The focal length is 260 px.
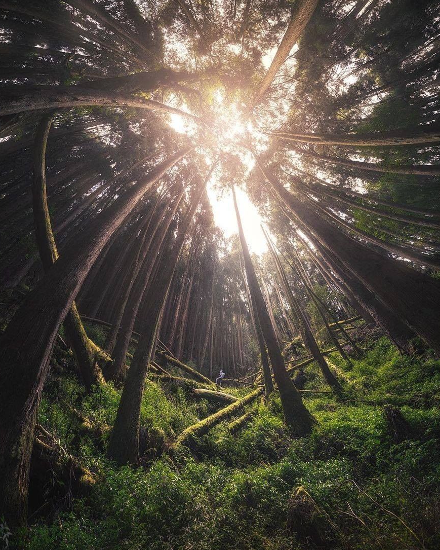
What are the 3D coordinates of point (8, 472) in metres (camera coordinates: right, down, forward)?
(-1.91, 1.79, 2.23)

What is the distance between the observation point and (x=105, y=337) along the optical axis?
29.4 feet

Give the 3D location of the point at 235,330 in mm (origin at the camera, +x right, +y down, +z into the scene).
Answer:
(1062, 4054, 18464)

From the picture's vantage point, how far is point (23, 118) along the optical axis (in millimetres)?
5182

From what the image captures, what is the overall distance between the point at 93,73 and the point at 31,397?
725cm

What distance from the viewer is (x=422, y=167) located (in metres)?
4.76

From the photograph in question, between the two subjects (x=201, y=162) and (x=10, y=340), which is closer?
(x=10, y=340)

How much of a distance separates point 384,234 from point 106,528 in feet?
29.3

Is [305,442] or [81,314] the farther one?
[81,314]

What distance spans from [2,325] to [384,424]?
26.2 ft

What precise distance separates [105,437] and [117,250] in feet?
28.4

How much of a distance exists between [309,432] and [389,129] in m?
6.75

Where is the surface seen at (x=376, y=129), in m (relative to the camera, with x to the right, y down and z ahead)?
(3.26, -3.01, 5.56)

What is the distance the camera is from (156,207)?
1044cm

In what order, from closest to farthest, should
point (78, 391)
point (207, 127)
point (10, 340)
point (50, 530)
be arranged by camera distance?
1. point (50, 530)
2. point (10, 340)
3. point (78, 391)
4. point (207, 127)

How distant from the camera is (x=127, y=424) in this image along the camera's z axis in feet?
13.8

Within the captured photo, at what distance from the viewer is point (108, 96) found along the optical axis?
14.2ft

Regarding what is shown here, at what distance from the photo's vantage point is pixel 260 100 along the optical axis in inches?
267

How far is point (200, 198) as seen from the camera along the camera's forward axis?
9550mm

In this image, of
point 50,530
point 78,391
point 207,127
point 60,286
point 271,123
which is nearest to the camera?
point 50,530

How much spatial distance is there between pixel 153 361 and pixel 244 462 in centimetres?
472

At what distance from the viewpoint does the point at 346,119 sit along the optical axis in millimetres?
5910

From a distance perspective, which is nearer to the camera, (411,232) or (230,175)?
(411,232)
